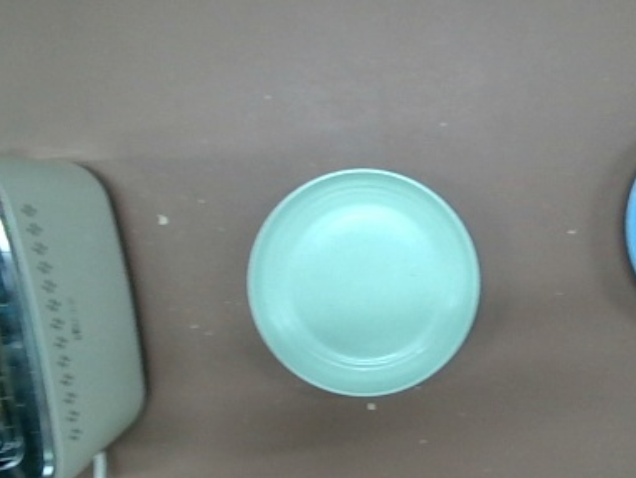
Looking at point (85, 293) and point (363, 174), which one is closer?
point (85, 293)

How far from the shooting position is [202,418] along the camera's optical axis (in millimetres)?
608

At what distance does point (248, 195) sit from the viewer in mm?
588

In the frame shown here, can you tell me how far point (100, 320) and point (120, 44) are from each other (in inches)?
9.68

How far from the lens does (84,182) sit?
55.9 centimetres

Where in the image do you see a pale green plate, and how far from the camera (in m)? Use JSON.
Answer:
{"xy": [362, 280], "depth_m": 0.576}

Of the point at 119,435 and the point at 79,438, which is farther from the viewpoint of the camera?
the point at 119,435

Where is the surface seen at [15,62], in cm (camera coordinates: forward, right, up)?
(60.2, -26.7, 15.6)

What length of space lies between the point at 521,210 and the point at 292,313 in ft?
0.74

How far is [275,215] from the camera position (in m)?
0.56

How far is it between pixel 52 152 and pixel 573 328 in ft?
1.63

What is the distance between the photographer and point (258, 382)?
600 mm

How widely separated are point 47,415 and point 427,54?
41.0 cm

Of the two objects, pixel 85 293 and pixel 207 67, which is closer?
pixel 85 293

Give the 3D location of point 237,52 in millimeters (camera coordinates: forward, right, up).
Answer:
(580, -69, 163)

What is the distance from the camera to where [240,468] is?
0.61 metres

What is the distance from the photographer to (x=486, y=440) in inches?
22.88

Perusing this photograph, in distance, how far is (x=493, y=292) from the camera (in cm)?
57.0
